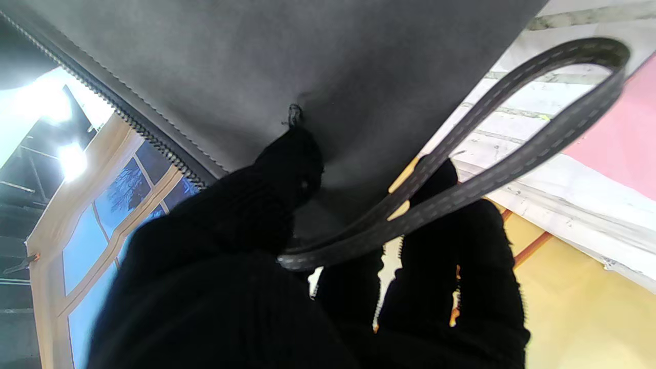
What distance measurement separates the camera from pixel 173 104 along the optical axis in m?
0.14

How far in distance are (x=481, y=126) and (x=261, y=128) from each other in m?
0.26

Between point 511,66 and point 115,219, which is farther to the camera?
point 115,219

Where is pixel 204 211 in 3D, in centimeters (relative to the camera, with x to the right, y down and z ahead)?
(-2.8, 0.6, 6.5)

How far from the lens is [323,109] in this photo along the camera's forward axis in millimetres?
121

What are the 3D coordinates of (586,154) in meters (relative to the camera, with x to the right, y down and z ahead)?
(0.211, -0.027, 0.223)

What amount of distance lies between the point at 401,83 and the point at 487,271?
0.257 feet

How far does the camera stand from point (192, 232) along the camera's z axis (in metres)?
0.06

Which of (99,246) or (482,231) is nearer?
(482,231)

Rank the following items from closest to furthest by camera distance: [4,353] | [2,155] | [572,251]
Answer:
1. [572,251]
2. [2,155]
3. [4,353]

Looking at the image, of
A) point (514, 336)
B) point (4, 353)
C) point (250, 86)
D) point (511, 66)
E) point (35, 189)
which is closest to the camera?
point (514, 336)

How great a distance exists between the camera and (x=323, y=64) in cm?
11.4

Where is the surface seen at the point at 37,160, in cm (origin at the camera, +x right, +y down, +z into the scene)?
(-344.4, -31.5, 327.3)

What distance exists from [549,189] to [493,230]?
0.28 m

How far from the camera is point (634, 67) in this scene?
14.3 centimetres

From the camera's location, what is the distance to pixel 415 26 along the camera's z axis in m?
0.10

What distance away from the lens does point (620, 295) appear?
0.37m

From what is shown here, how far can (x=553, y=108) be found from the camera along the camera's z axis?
0.682 feet

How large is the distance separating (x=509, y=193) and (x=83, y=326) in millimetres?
996

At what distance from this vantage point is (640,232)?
26.8 centimetres

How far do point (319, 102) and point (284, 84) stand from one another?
0.061 feet

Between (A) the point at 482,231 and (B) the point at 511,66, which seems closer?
(A) the point at 482,231

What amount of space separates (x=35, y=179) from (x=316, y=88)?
4.36 m
